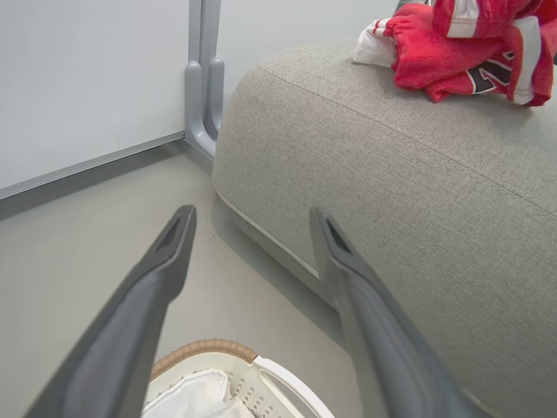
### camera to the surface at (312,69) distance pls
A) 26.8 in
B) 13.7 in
B

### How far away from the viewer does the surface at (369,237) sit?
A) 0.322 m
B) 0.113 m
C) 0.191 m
A

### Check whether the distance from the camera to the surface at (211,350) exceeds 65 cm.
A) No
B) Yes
A

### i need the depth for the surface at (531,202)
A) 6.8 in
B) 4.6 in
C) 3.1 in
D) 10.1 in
D

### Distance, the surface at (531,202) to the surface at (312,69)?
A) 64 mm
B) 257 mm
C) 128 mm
B

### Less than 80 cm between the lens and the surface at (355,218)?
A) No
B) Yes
B

